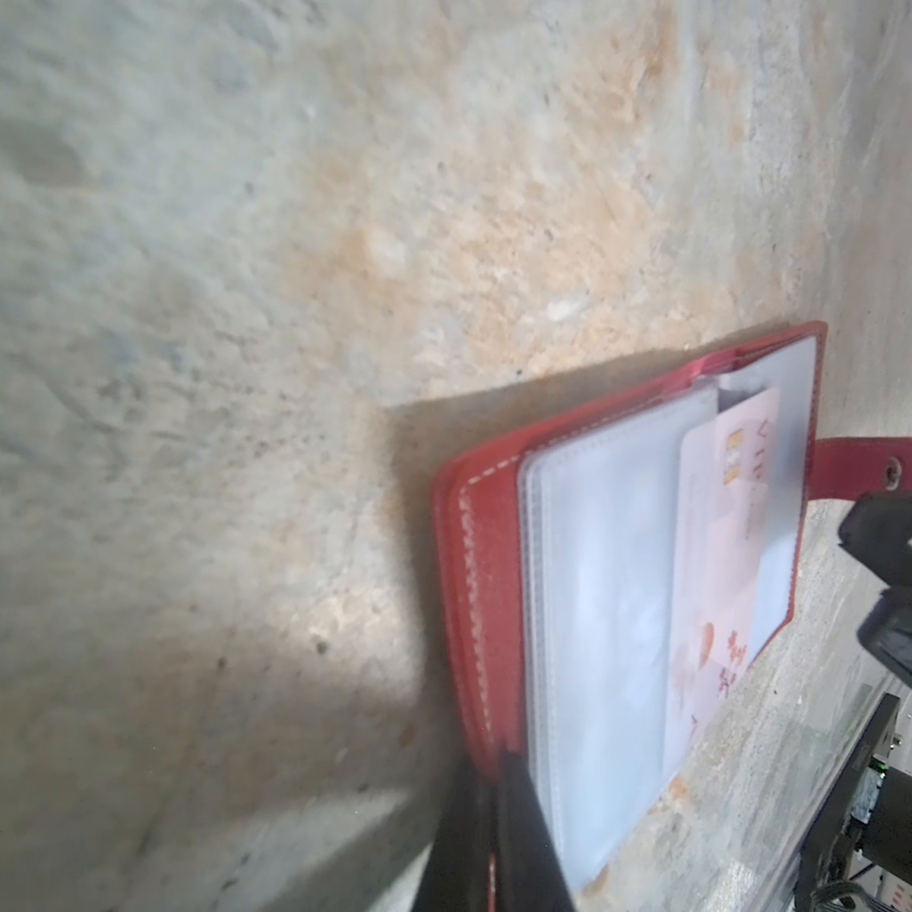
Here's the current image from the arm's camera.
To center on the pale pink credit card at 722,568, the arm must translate right.
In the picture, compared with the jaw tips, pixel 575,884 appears lower.
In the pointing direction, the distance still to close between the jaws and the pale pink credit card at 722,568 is 4.8 centimetres.
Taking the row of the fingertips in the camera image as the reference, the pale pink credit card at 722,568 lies above it.
